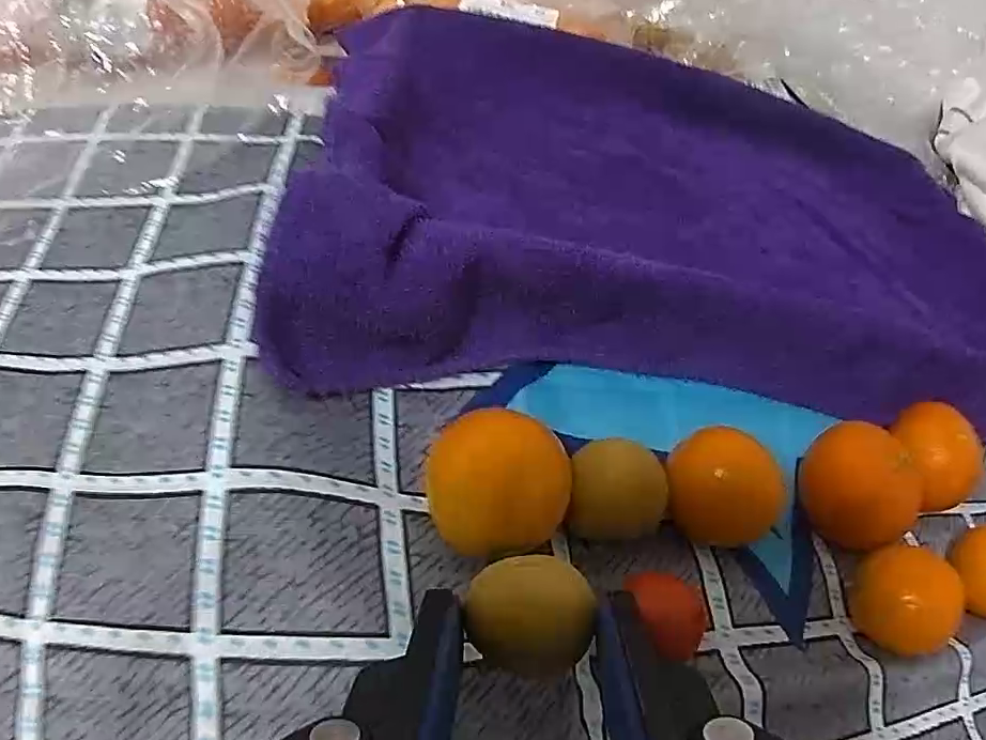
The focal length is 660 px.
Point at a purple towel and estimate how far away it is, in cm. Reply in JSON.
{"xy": [517, 190], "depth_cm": 24.2}
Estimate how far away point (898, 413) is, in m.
0.219
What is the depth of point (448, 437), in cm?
14.4
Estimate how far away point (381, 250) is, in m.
0.153
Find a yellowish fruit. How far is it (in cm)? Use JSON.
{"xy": [528, 605], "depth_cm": 11.4}
